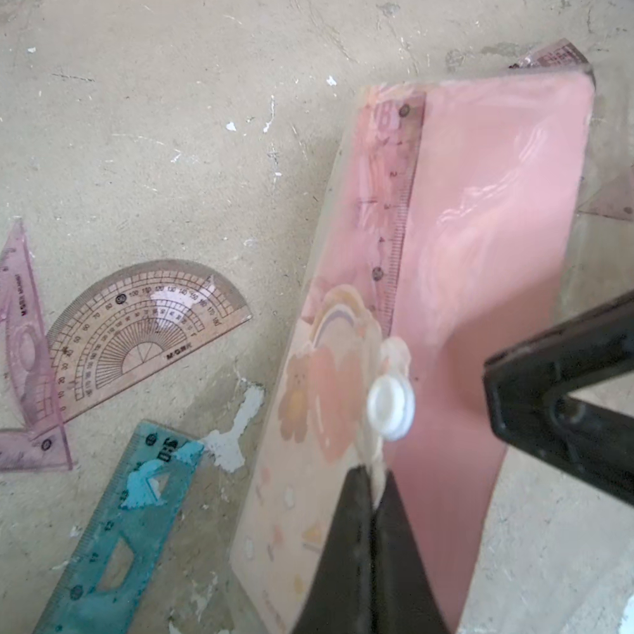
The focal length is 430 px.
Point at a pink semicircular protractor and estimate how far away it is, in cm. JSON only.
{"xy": [147, 326], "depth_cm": 19.9}
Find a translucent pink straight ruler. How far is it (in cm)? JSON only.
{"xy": [392, 197], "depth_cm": 12.1}
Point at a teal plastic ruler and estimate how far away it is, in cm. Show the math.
Pixel: (117, 532)
Edge pixels: (87, 528), (157, 563)
Span in pixels = sqrt((157 - 87)^2 + (563 - 528)^2) = 78 px
Physical span ≈ 3.0 cm
Distance from the camera = focal length * physical span / span in pixels = 430 * 3.0 / 78 = 16.5 cm
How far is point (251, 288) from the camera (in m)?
0.209
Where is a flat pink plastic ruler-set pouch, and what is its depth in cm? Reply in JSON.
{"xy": [486, 225], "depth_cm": 10.2}
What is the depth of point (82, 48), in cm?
29.7
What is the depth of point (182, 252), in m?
0.219
